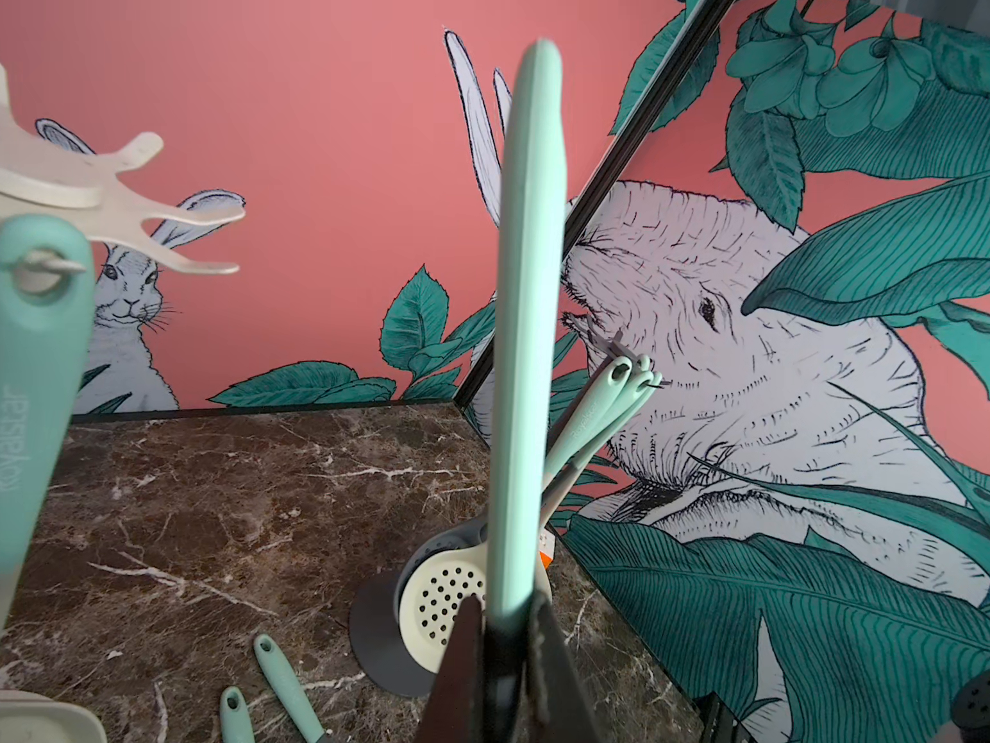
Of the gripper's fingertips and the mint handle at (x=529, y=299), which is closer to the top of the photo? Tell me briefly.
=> The mint handle at (x=529, y=299) is closer to the top edge than the gripper's fingertips.
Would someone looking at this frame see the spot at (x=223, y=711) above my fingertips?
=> No.
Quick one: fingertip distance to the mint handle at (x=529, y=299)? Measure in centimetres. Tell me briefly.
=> 6.7 cm away.
